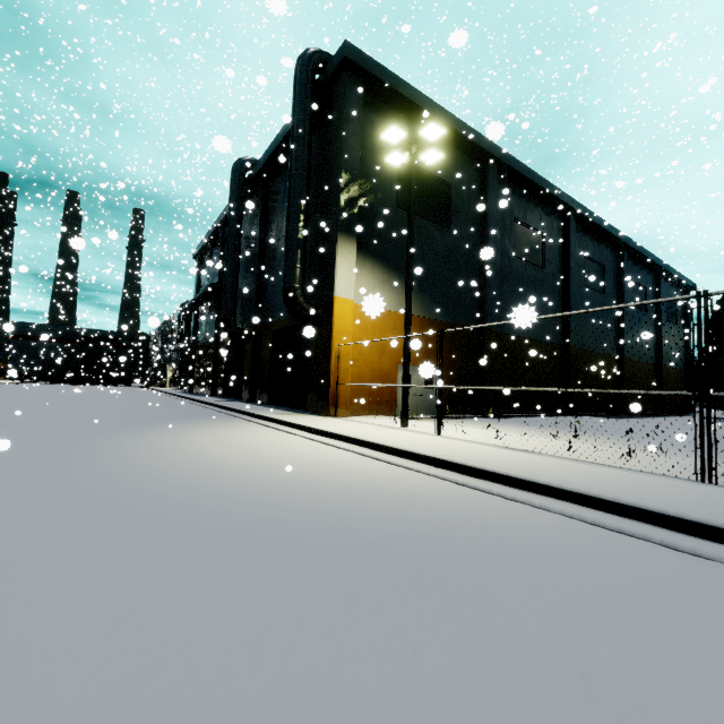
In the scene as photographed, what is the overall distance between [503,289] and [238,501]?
21.9 meters

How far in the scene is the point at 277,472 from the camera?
20.5 ft

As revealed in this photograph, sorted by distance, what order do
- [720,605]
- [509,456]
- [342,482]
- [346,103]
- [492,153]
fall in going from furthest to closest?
[492,153] > [346,103] > [509,456] > [342,482] > [720,605]

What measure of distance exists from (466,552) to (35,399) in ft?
89.4

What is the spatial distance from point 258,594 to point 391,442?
5.74m

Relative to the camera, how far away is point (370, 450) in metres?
8.30

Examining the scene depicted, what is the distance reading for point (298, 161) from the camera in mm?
15727

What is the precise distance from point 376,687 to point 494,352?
21.8 m

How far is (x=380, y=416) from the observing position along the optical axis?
16000 mm

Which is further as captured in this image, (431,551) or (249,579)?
(431,551)

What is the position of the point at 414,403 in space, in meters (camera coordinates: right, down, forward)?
(2.65, 2.08, 18.22)

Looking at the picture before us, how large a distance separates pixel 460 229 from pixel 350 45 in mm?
9943

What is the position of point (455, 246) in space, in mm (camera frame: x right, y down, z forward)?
(5213, -6476, 20219)

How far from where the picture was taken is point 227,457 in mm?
7320

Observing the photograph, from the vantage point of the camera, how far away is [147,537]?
347cm

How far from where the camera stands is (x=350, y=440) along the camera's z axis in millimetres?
9242

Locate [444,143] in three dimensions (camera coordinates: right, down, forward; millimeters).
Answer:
(4517, -12056, 19938)

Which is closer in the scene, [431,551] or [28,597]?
[28,597]

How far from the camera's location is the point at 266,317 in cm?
2269

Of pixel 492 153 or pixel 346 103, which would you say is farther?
pixel 492 153

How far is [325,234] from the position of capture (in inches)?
673

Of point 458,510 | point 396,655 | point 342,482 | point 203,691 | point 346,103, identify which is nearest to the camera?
point 203,691

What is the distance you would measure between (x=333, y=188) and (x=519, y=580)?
1604cm
